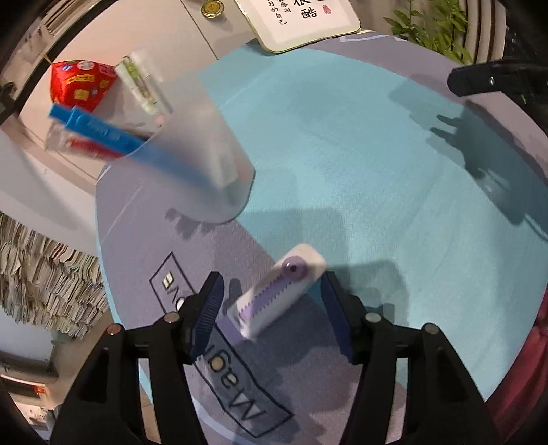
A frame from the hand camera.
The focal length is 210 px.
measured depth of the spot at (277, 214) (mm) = 149
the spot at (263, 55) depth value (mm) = 265
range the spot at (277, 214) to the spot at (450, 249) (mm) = 124
